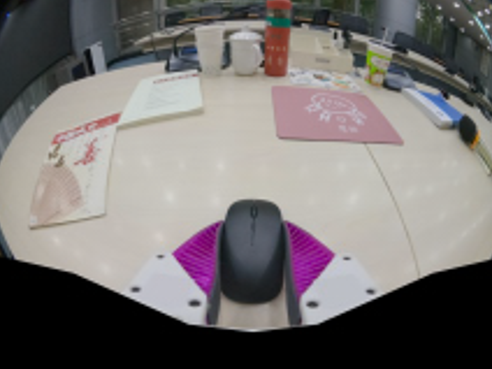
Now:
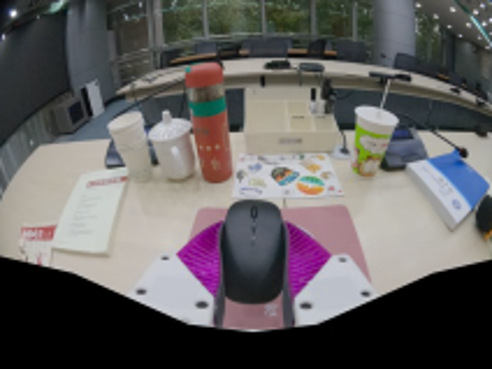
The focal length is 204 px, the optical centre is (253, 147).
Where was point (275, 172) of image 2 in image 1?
[315, 75]
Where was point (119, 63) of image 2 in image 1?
[121, 27]
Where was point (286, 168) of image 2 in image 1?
[322, 74]
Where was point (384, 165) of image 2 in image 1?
[385, 85]
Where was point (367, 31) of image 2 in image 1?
[369, 9]
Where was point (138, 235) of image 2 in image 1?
[226, 99]
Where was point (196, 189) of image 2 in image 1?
[263, 78]
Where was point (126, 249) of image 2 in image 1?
[219, 107]
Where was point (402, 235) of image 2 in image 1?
[405, 116]
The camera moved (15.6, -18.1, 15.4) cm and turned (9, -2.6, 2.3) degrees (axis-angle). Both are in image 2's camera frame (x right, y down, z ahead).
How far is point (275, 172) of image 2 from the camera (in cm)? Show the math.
In image 1: (315, 75)
Lens distortion: too large to triangulate
Depth ≈ 41.5 cm
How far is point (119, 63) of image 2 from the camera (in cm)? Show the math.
In image 1: (121, 27)
Lens distortion: too large to triangulate
Depth ≈ 421.1 cm
